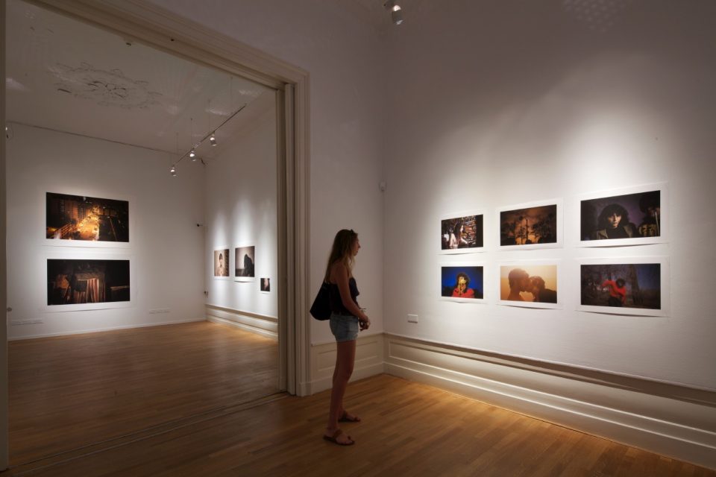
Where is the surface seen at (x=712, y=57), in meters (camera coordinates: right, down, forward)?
(3.36, -1.72, 3.56)

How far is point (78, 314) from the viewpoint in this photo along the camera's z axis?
11.3 metres

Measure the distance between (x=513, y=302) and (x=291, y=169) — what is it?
11.9 ft

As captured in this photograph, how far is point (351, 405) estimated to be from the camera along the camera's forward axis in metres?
5.04

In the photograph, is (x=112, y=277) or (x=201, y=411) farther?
(x=112, y=277)

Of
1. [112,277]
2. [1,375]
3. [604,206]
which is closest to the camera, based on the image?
[1,375]

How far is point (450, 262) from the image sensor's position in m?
5.70

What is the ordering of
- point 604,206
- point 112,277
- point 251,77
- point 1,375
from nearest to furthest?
point 1,375
point 604,206
point 251,77
point 112,277

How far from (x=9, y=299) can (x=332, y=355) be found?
10.4 m

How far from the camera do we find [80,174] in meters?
11.6

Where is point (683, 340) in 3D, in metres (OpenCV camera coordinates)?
(3.18, 1.00, 3.67)

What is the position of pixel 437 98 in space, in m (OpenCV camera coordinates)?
(1.26, -2.22, 5.95)

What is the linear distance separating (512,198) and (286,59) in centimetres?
374

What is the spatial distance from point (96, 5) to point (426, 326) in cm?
576

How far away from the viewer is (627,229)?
159 inches

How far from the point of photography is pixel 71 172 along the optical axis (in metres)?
11.5

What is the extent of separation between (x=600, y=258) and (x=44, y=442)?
6.46 m

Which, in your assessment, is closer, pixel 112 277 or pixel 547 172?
pixel 547 172

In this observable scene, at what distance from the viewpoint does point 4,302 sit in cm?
355

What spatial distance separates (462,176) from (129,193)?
11.6 meters

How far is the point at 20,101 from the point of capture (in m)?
9.41

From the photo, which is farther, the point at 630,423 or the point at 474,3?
the point at 474,3

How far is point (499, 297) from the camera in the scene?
5.09 meters
